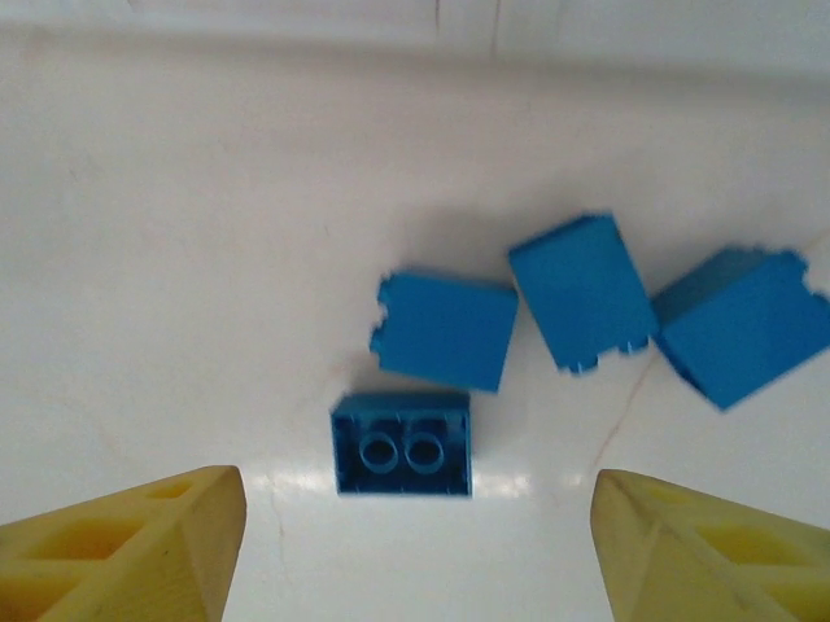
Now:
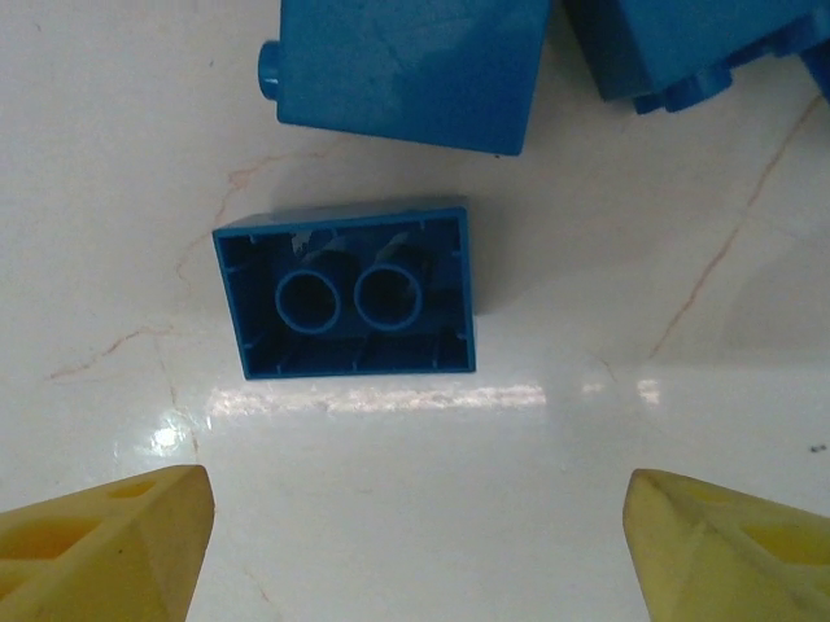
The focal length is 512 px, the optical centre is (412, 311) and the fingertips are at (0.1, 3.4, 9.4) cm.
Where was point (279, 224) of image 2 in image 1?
[366, 410]
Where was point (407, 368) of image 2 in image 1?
[432, 492]
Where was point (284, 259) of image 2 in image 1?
[366, 427]
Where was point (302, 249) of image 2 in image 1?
[378, 423]
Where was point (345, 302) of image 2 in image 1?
[400, 455]
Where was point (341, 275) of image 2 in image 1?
[399, 440]
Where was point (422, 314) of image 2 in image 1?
[443, 464]
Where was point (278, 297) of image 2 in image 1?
[363, 450]
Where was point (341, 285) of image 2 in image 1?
[399, 446]
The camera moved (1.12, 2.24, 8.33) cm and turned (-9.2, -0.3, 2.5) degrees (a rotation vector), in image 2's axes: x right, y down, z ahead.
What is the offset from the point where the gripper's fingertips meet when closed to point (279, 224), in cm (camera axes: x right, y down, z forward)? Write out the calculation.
Same point in image 1: (366, 410)
Lens distortion: small
Without the rotation = (366, 410) rotated by (9.2, 0.3, -2.5) degrees = (372, 328)
Shift in y = 328 − 224 = 104 px
Pixels from centre = 328 − 311 = 17 px
Depth = (focal length × move down − pixels from centre × move ahead) / shift = (512 × 2.24 − 17 × 8.33) / 104 = (1146.88 − 141.61) / 104 = 1005.27 / 104 = 9.7 cm
Right of the camera = (x − centre x) × depth / focal length = (279 − 412) × 9.7 / 512 = -2.5 cm
Down from the camera = (y − centre y) × depth / focal length = (224 − 311) × 9.7 / 512 = -1.6 cm
From the fingertips = (right, down, depth) − fingertips = (-2.5, -1.6, 9.7) − (0.1, 3.4, 9.4) = (-2.6, -5.0, 0.3) cm
Would the fingertips close on that exact spot? no
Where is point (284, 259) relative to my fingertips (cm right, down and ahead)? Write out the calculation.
Same point in image 1: (366, 427)
Lens distortion: small
Without the rotation = (366, 427) rotated by (9.2, 0.3, -2.5) degrees = (373, 345)
Shift in x = 373 − 284 = 89 px
Pixels from centre = 373 − 412 = -39 px
Depth = (focal length × move right − pixels from centre × move ahead) / shift = (512 × 1.12 − (-39) × 8.33) / 89 = (573.44 − (-324.87)) / 89 = 898.31 / 89 = 10.1 cm
Right of the camera = (x − centre x) × depth / focal length = (284 − 412) × 10.1 / 512 = -2.5 cm
Down from the camera = (y − centre y) × depth / focal length = (259 − 311) × 10.1 / 512 = -1.0 cm
From the fingertips = (right, down, depth) − fingertips = (-2.5, -1.0, 10.1) − (0.1, 3.4, 9.4) = (-2.6, -4.4, 0.7) cm
Would the fingertips close on that exact spot? no
